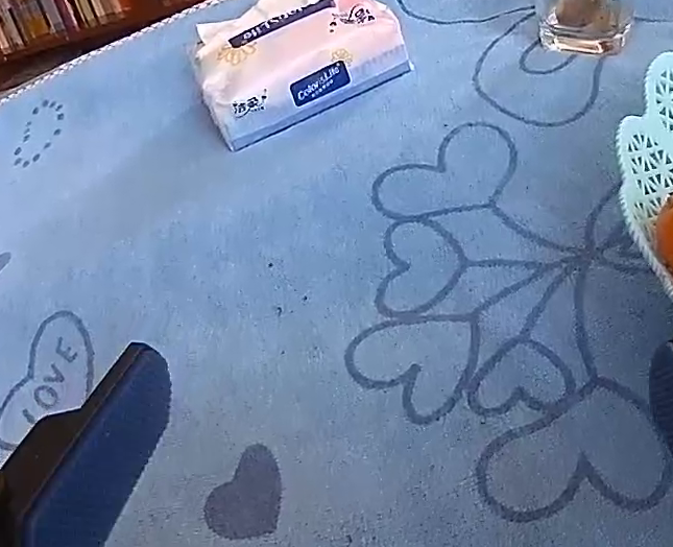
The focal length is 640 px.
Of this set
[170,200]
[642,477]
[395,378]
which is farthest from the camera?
[170,200]

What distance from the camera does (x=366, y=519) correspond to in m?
0.197

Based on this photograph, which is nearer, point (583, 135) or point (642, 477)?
point (642, 477)

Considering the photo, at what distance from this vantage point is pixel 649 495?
169 mm

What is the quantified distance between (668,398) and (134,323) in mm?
250

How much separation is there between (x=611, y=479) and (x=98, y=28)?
5.887ft

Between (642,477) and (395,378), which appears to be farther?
(395,378)

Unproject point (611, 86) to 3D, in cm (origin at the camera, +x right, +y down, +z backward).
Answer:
(14.8, -9.9, -31.3)

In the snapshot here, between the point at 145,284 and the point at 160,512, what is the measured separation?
0.128 meters

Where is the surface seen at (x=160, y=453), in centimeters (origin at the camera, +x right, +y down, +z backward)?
(-7.0, 7.2, -24.1)

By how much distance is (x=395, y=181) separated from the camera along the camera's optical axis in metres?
0.312

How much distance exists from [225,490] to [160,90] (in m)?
0.342

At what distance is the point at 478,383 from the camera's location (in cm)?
22.0

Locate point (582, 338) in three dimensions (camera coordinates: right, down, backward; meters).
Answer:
(0.086, 0.025, -0.216)

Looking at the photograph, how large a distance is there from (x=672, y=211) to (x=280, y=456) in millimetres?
155

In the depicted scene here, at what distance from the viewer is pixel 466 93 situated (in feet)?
1.143

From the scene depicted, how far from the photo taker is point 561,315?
225 mm

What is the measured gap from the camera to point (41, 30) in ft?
5.765

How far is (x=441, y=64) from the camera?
1.274ft

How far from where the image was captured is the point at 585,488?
0.179 meters

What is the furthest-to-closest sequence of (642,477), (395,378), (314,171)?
(314,171) → (395,378) → (642,477)

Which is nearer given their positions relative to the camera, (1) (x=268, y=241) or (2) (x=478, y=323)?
(2) (x=478, y=323)

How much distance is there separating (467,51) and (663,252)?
251 mm
